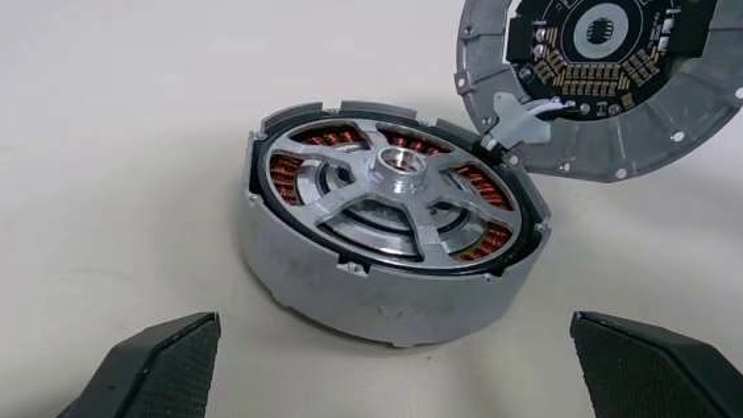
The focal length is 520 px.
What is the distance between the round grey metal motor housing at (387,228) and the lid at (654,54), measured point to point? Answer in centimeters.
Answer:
8.7 centimeters
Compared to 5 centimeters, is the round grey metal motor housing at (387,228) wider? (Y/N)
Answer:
Y
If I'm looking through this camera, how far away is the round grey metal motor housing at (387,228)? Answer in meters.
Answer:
0.146 meters
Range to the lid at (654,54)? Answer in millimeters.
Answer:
141 millimeters
